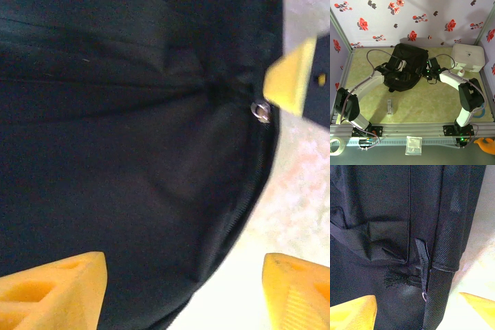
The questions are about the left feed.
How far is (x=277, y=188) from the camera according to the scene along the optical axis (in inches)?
10.70

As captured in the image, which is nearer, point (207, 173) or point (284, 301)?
point (284, 301)

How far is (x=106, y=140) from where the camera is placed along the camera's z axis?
225 millimetres

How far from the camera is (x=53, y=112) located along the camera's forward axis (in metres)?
0.22

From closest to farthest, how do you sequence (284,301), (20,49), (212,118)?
(284,301) < (20,49) < (212,118)

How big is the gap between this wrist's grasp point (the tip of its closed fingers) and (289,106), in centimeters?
8.6

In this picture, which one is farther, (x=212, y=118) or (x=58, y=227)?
(x=212, y=118)

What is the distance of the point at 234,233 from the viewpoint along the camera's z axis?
24.7 cm

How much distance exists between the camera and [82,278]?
0.249ft

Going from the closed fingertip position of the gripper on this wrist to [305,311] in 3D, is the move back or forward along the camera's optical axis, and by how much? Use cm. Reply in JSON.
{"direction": "back", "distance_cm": 3.3}

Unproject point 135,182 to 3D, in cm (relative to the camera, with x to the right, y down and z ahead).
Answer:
(-2.4, 1.5, 22.8)

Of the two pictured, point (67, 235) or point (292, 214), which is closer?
point (67, 235)

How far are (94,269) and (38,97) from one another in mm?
176

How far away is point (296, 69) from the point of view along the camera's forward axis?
123 mm

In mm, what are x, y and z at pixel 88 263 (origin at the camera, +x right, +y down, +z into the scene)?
(-23, 29, 81)

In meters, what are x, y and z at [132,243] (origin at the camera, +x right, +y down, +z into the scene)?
(-0.027, 0.065, 0.224)

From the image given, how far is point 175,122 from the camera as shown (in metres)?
0.24

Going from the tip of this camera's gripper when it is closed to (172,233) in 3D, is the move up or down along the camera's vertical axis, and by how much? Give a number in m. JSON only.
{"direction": "down", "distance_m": 0.029}

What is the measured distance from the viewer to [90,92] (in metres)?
0.23

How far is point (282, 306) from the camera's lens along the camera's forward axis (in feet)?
0.25

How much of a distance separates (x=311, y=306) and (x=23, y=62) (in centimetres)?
23.7

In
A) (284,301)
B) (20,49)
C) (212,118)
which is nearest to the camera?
(284,301)

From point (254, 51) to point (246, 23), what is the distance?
0.079 feet

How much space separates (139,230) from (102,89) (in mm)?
123

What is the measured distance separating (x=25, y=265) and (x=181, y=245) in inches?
4.75

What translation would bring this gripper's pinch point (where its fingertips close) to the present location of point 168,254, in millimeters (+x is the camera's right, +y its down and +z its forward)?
(-4, 47, 135)
